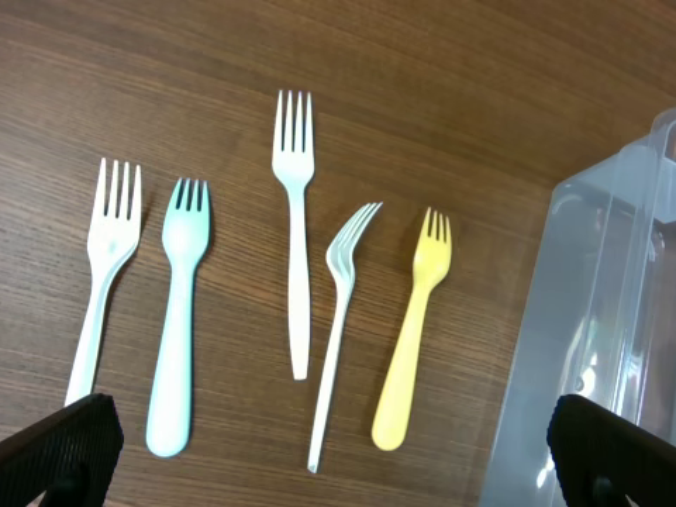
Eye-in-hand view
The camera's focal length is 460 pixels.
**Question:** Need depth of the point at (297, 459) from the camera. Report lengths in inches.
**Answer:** Approximately 10.5 in.

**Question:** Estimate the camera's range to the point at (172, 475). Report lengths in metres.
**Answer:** Approximately 0.249 m.

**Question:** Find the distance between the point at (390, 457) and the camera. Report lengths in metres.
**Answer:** Approximately 0.283 m.

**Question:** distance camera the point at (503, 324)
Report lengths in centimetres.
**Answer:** Approximately 32.1 cm.

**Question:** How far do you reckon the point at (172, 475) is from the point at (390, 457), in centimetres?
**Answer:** Approximately 12.8 cm.

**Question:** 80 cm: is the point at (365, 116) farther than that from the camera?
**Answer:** No.

